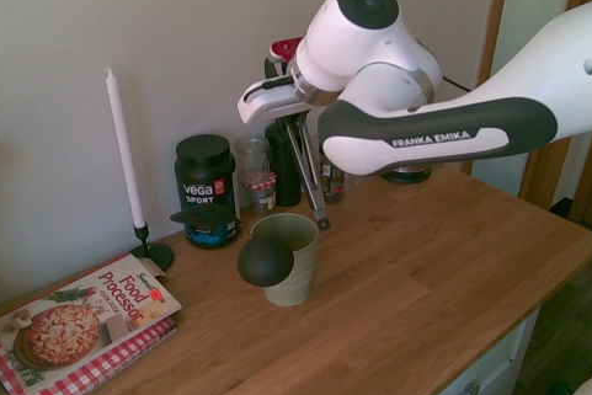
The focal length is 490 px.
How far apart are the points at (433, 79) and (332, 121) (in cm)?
13.5
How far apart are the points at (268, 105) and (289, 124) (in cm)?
15.6
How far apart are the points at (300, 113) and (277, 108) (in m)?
0.09
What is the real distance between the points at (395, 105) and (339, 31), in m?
0.10
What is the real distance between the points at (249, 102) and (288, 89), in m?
0.06
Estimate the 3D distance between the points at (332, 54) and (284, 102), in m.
0.14
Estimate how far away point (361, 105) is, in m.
0.54
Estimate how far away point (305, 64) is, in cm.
61.2
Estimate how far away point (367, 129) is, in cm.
51.5
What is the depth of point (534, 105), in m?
0.41
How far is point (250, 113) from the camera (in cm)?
68.2
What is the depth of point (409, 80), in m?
0.55
